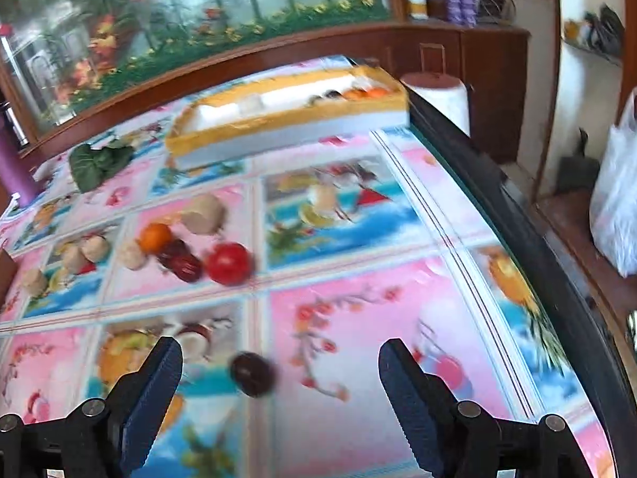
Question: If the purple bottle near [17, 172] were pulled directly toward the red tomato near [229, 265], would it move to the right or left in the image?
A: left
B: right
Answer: B

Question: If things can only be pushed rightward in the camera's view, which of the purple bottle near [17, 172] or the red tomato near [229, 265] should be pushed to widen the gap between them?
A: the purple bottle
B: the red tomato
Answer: B

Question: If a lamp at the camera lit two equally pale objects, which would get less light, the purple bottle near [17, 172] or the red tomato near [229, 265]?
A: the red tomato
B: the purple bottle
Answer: B

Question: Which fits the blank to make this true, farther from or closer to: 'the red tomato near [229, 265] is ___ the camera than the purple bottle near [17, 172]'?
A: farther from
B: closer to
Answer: B

